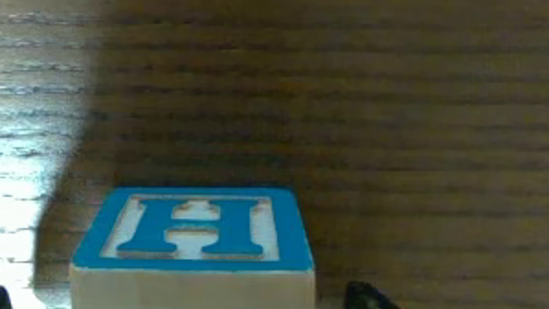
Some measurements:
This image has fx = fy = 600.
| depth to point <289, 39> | 95 mm |
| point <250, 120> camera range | 97 mm |
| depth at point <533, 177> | 105 mm |
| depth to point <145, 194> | 95 mm |
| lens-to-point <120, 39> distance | 92 mm |
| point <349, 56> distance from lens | 96 mm |
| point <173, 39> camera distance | 93 mm |
